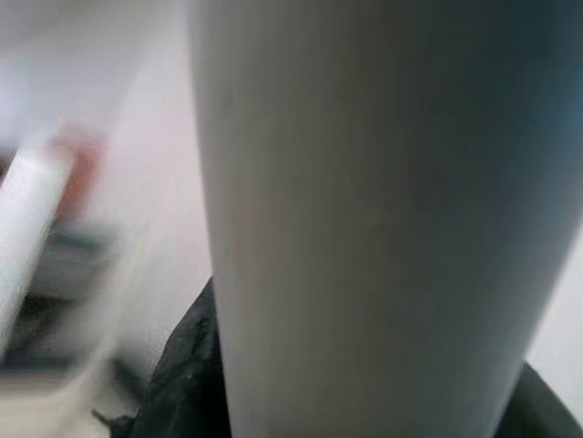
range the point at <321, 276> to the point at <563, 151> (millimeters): 45
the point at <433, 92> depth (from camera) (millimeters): 50
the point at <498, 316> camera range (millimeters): 64
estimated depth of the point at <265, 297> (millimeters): 60
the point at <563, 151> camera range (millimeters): 61
